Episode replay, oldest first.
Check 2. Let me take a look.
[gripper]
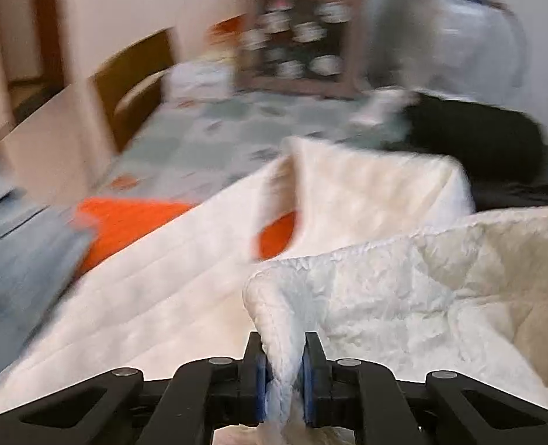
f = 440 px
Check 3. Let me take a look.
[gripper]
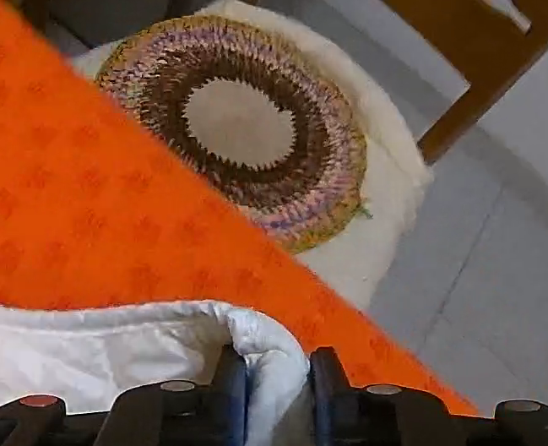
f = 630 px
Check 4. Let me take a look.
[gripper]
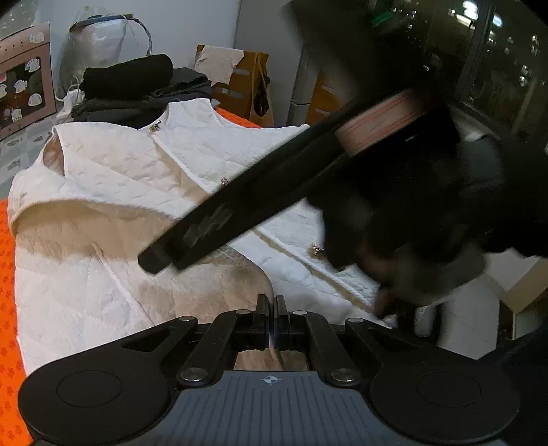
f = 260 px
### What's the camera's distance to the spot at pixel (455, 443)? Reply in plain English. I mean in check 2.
The camera is separated from the spot at pixel (455, 443) by 7.0 cm.

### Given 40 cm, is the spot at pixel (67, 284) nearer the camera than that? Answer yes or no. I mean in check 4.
yes

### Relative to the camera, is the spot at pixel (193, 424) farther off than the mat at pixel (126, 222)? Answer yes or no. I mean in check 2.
no

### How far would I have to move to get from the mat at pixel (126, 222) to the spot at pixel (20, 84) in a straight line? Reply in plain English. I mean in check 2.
Between the mat at pixel (126, 222) and the spot at pixel (20, 84), the distance is 366.5 cm.

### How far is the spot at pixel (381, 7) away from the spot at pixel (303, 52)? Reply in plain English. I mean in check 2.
The estimated distance from the spot at pixel (303, 52) to the spot at pixel (381, 7) is 30.6 cm.

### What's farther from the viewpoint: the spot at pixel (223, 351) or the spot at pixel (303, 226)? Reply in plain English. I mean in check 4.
Of the two, the spot at pixel (223, 351) and the spot at pixel (303, 226), the farther is the spot at pixel (303, 226).

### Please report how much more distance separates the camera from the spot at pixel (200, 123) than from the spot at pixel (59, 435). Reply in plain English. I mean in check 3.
Depth-wise, the spot at pixel (200, 123) exceeds the spot at pixel (59, 435) by 64.0 cm.

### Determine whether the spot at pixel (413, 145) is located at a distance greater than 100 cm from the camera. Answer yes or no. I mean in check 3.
no

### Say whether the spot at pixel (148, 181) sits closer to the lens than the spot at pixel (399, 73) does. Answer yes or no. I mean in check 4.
no

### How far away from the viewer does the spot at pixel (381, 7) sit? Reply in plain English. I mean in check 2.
Looking through the camera, the spot at pixel (381, 7) is about 103.9 cm away.

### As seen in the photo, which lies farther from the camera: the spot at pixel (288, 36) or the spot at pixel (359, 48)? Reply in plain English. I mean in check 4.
Between the spot at pixel (288, 36) and the spot at pixel (359, 48), the greater distance from the camera belongs to the spot at pixel (288, 36).

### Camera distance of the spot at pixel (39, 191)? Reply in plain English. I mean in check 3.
The spot at pixel (39, 191) appears at a camera distance of 22.1 cm.

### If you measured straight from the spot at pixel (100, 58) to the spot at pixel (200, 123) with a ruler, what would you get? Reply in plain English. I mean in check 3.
The spot at pixel (100, 58) and the spot at pixel (200, 123) sit about 14.7 cm from each other.

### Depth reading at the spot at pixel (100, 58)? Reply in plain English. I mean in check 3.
The spot at pixel (100, 58) has a depth from the camera of 72.1 cm.

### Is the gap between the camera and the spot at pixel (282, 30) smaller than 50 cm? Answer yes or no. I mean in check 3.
no

